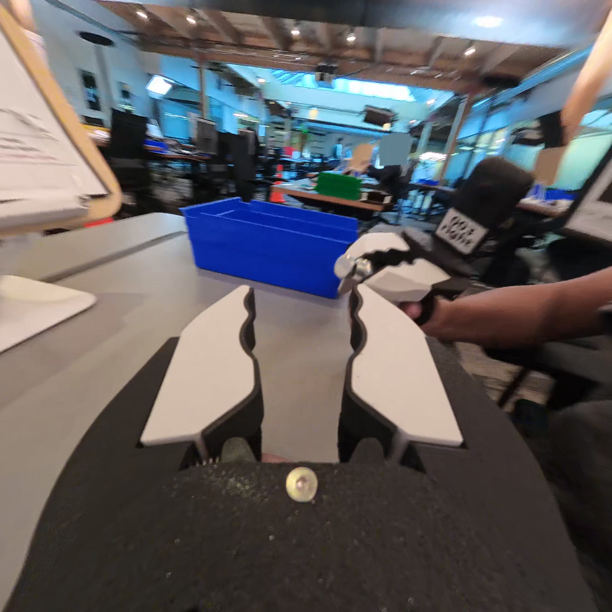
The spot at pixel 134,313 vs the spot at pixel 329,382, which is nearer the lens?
spot at pixel 329,382

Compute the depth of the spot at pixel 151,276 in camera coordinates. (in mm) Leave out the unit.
424

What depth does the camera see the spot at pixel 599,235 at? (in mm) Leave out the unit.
585

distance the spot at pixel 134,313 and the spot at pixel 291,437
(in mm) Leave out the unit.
258

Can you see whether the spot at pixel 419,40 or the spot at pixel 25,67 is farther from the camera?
spot at pixel 419,40

